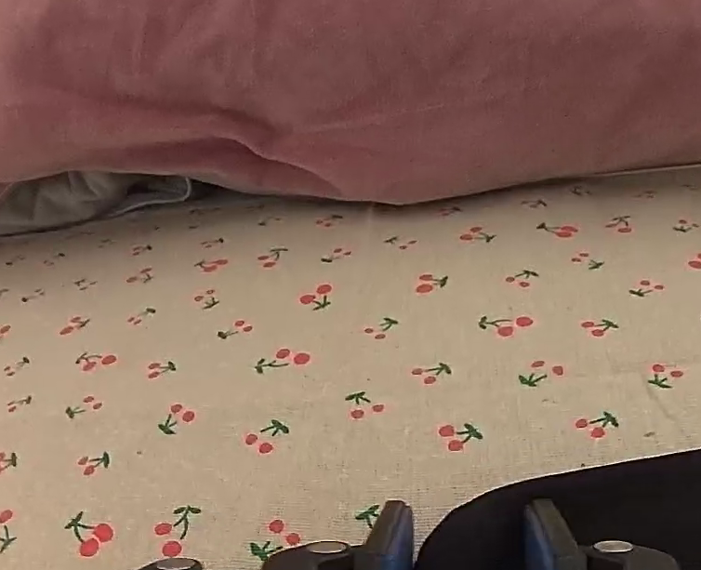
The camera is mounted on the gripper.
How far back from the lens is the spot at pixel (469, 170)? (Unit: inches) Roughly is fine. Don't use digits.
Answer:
Twelve inches.
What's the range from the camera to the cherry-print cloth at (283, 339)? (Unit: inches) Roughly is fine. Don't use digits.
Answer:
Ten inches.
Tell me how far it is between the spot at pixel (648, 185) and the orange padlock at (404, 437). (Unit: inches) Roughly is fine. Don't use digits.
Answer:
Not in this picture.
